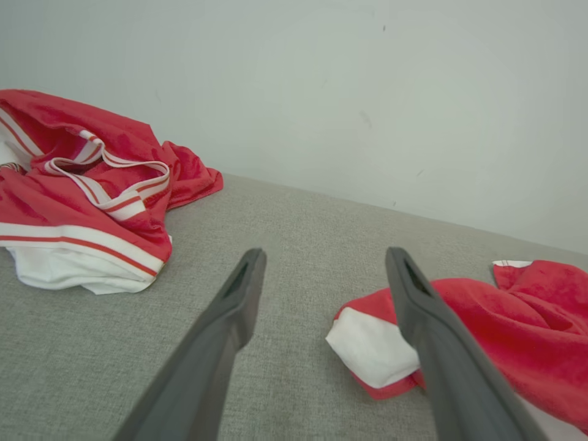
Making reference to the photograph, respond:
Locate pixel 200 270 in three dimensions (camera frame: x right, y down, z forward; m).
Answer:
(-0.073, 0.040, 0.242)

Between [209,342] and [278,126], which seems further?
[278,126]

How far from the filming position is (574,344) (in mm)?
171

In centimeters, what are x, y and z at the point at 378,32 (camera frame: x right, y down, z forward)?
(15.8, -35.4, 56.1)

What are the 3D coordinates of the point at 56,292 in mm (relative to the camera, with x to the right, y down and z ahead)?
(-158, 48, 205)

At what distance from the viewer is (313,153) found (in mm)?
670

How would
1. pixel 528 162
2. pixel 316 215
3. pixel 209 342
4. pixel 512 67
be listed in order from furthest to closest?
pixel 528 162 → pixel 512 67 → pixel 316 215 → pixel 209 342

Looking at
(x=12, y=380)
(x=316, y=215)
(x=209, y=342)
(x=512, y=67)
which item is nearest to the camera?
(x=209, y=342)

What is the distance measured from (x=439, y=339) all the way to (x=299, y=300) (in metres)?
0.171

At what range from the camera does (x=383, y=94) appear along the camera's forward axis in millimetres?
608

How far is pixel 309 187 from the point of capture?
0.706 m

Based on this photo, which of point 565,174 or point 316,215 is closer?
point 316,215

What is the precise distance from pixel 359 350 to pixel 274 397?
56 millimetres

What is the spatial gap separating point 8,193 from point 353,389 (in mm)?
276

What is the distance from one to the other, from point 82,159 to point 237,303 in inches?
10.89

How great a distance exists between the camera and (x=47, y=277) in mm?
194

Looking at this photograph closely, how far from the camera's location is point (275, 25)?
0.565 meters

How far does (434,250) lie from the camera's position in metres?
0.342

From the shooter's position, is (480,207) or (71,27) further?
(480,207)

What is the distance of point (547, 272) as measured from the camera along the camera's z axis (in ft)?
0.773

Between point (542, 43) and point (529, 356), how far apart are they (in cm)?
66.9

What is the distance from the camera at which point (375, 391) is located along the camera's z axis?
161mm

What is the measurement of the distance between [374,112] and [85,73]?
578 mm
